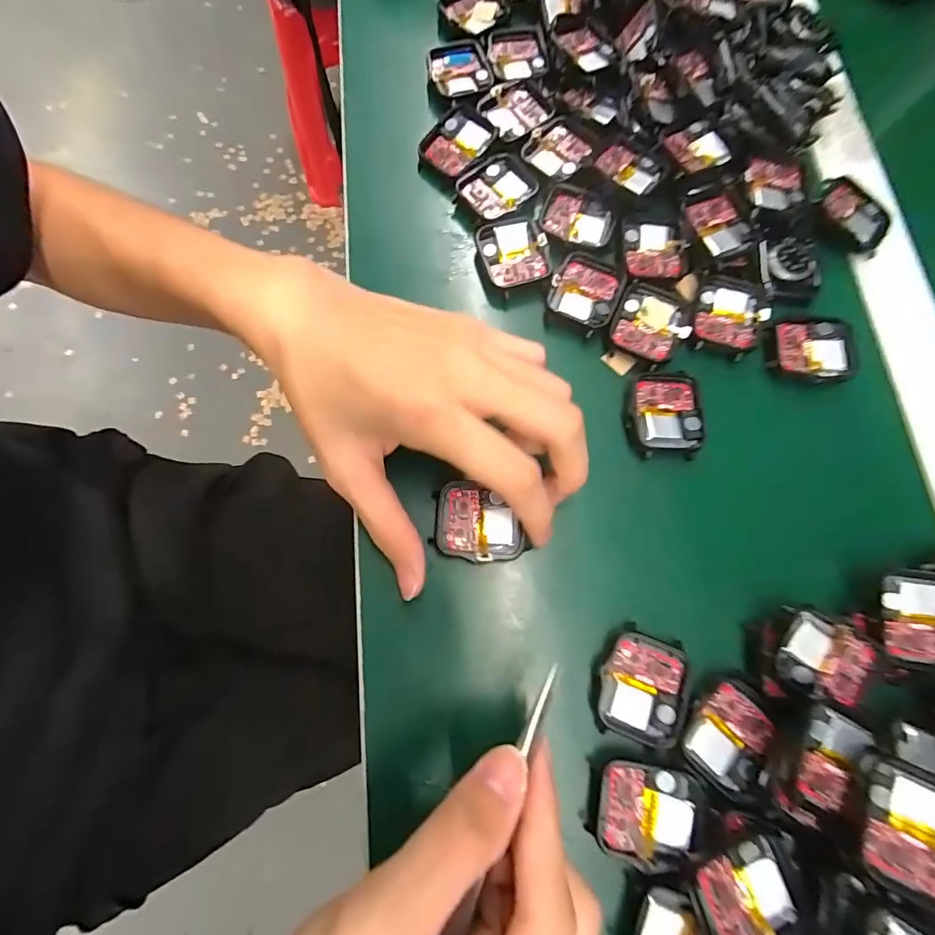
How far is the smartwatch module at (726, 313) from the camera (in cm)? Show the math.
Edge pixels: (742, 281), (722, 354)
Real size ≈ 4.2 cm
Apparent size = √((742 − 722)² + (354 − 281)²) = 76 px
Focal length ≈ 450 px
Distance from the camera = focal length × real size ÷ apparent size = 450 × 4.2 ÷ 76 = 24.9 cm
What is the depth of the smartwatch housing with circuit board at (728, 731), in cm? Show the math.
Edge pixels: (748, 685), (711, 785)
Real size ≈ 4.6 cm
Apparent size = √((748 − 711)² + (785 − 685)²) = 107 px
Distance from the camera = focal length × real size ÷ apparent size = 450 × 4.6 ÷ 107 = 19.3 cm
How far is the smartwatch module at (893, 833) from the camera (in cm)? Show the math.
Edge pixels: (897, 761), (897, 893)
Real size ≈ 4.9 cm
Apparent size = 893 − 761 = 132 px
Distance from the camera = focal length × real size ÷ apparent size = 450 × 4.9 ÷ 132 = 16.7 cm
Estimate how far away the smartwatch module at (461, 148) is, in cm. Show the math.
Edge pixels: (481, 116), (431, 171)
Real size ≈ 4.5 cm
Apparent size = √((481 − 431)² + (171 − 116)²) = 74 px
Distance from the camera = focal length × real size ÷ apparent size = 450 × 4.5 ÷ 74 = 27.4 cm
